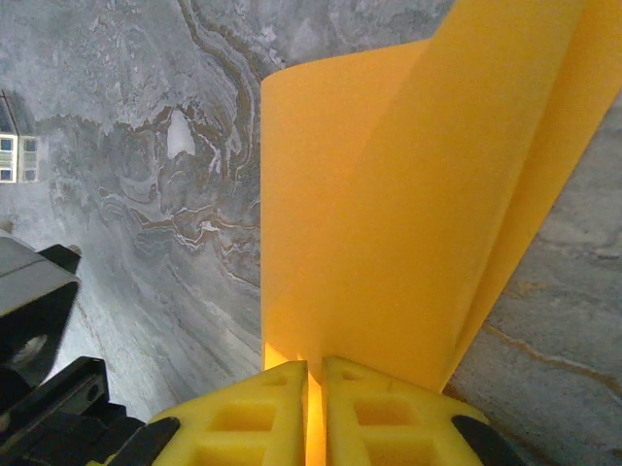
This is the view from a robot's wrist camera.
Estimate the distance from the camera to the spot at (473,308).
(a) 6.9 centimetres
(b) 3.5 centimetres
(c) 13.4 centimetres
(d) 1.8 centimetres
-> a
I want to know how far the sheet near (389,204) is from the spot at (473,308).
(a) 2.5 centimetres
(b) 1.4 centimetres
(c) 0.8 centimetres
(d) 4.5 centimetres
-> a
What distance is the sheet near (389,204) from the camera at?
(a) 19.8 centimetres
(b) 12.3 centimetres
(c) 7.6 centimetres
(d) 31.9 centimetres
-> c
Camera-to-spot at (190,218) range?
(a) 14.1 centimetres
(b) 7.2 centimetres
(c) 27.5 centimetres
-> a
